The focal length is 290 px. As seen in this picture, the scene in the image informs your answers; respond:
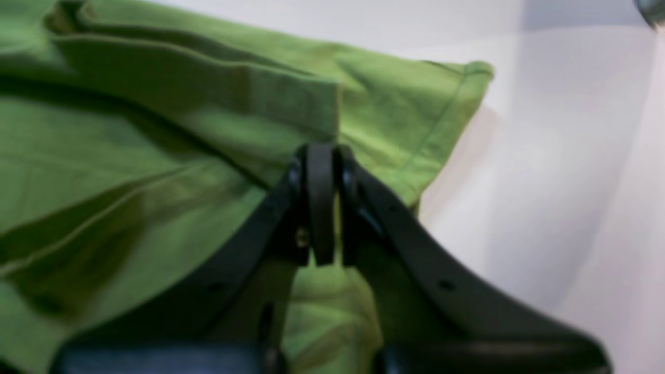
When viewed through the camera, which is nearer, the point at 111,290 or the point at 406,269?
the point at 406,269

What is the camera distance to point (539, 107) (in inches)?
7.78

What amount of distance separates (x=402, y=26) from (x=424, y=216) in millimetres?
130

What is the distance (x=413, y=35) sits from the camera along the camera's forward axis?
0.194 meters

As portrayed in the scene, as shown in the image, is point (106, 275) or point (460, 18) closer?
point (106, 275)

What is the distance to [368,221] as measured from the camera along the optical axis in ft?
0.273

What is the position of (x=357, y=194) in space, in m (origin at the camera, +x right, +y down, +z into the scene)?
(0.008, 0.002, 0.092)

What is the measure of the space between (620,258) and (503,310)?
0.681 feet

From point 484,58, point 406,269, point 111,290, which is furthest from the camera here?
point 484,58

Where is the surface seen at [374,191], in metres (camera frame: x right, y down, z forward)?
(0.013, 0.001, 0.089)

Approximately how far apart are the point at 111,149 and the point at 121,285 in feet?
0.226

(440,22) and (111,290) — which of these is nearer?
(111,290)

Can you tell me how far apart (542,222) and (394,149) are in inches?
4.36

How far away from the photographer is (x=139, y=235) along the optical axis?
0.460 feet

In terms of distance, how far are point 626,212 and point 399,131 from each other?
17.0 cm

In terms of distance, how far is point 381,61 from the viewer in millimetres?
166

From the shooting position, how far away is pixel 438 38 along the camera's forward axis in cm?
19.6

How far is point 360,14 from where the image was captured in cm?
19.0

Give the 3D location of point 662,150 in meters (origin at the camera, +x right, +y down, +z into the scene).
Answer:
(0.241, -0.027, 0.204)

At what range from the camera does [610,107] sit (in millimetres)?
206

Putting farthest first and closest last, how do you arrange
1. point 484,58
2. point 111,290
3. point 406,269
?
point 484,58
point 111,290
point 406,269

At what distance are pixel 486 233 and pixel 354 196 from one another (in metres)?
0.124

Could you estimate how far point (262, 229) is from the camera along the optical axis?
0.245 feet
